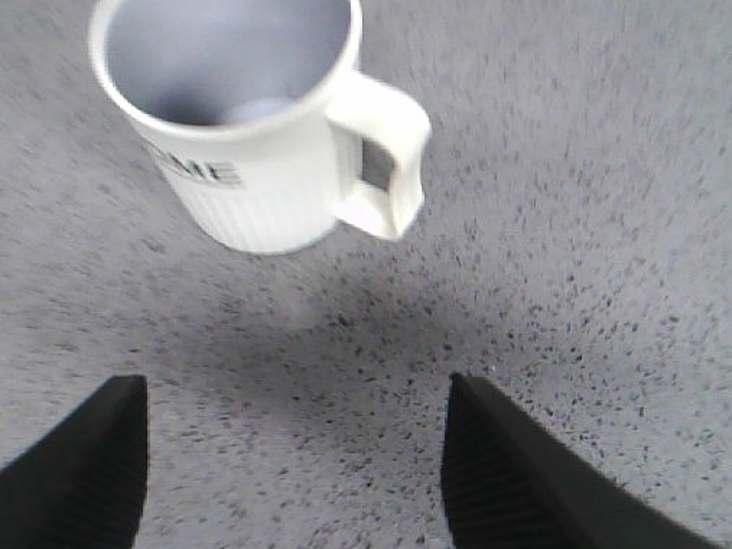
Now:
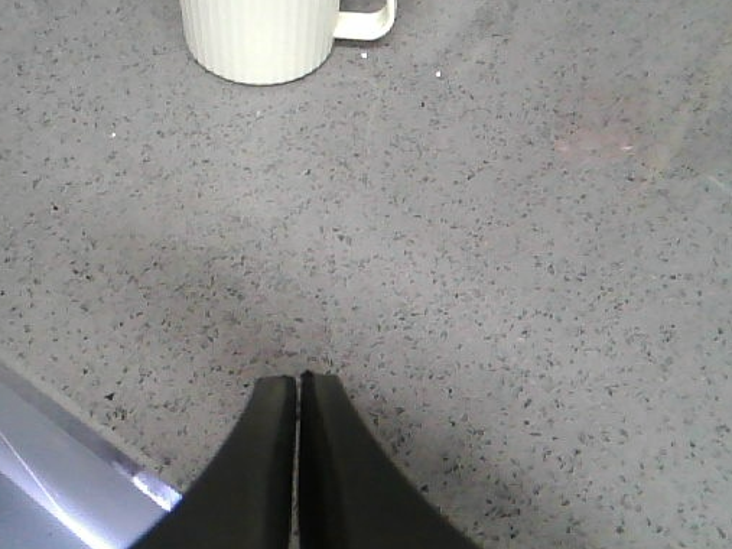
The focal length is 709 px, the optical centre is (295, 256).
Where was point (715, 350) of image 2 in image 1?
[518, 229]
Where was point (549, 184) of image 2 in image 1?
hidden
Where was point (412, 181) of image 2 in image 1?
hidden
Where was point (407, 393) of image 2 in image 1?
[250, 385]
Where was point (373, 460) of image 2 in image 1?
on the gripper
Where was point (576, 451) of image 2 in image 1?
[410, 381]
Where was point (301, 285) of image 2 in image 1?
[127, 314]
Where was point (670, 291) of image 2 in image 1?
[468, 182]
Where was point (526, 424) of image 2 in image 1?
[361, 372]
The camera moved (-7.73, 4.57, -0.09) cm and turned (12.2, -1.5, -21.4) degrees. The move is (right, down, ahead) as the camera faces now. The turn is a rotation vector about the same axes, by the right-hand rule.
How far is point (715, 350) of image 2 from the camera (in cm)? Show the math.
Match in image 1: (518, 229)
Lens distortion: small
With the camera's turn undone = (518, 229) rotated by (-12.2, 1.5, 21.4) degrees = (510, 469)
Parallax in x = 510 - 715 = -205 px
Pixels from centre = 510 - 295 = 215 px
Depth = (focal length * move right - pixels from centre * move ahead) / parallax = (709 * (-7.73) - 215 * (-0.09)) / (-205) = (-5480.57 - (-19.35)) / (-205) = -5461.22 / (-205) = 26.6 cm
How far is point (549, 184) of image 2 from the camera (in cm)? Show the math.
Match in image 1: hidden, so can't triangulate
Estimated depth ~ 31.7 cm
